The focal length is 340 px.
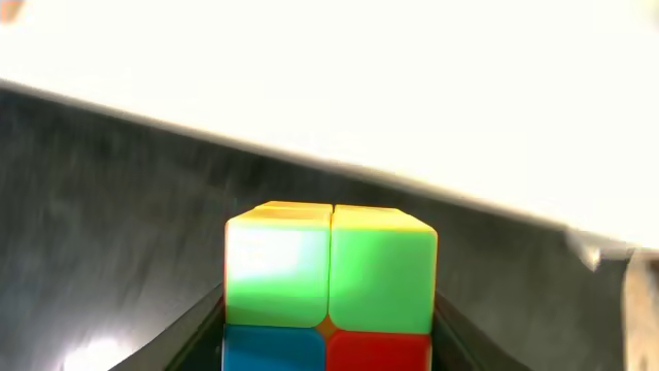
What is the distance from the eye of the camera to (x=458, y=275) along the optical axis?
28.6 centimetres

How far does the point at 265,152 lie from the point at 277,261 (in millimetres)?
203

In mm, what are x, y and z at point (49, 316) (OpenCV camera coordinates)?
(-185, 85, 223)

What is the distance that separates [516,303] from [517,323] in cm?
1.6

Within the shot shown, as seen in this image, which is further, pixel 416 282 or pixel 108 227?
pixel 108 227

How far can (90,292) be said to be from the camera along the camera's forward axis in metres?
0.230

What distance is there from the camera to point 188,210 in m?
0.255

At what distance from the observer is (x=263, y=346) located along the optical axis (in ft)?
0.269

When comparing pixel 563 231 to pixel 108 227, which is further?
pixel 563 231

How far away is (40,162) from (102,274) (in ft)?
0.306

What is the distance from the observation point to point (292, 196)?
27.2 cm

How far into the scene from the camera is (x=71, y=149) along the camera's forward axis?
0.246 m

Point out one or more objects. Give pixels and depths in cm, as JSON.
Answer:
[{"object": "small puzzle cube", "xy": [335, 283], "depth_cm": 8.2}]

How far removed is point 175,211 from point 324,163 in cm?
12.2

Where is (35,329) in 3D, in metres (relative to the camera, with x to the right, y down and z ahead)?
(-0.192, 0.092, 0.220)

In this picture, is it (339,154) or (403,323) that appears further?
(339,154)

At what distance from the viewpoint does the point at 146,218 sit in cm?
24.7

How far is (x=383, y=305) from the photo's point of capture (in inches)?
3.22
